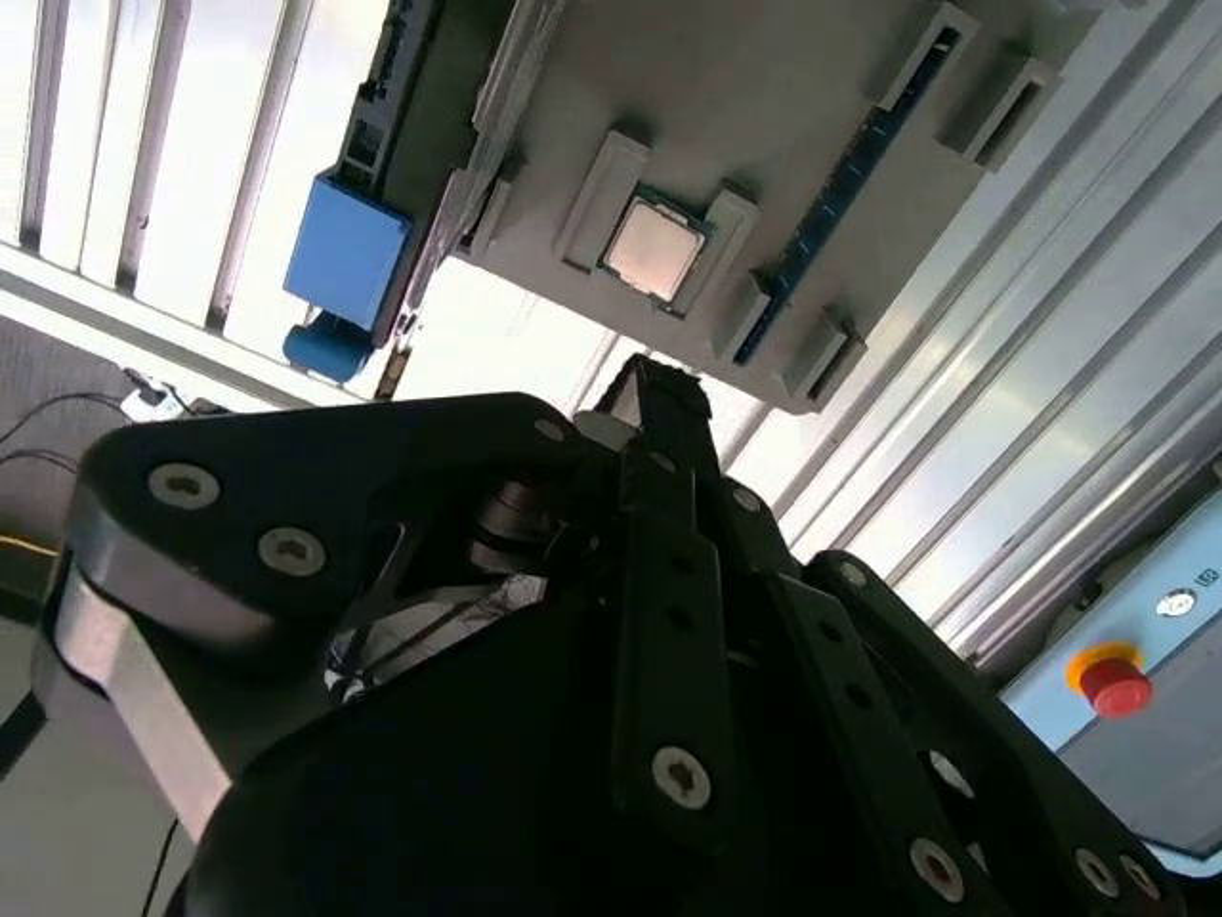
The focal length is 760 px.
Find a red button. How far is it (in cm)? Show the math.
Pixel: (1117, 688)
Edges: (1092, 664), (1139, 712)
Apparent size = √((1139 - 1092)² + (712 - 664)²) = 67 px
True size ≈ 3.1 cm
Depth = focal length × true size / apparent size = 760 × 3.1 / 67 = 35.2 cm
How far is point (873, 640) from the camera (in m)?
0.110
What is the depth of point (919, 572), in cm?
40.4
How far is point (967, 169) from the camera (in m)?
0.290
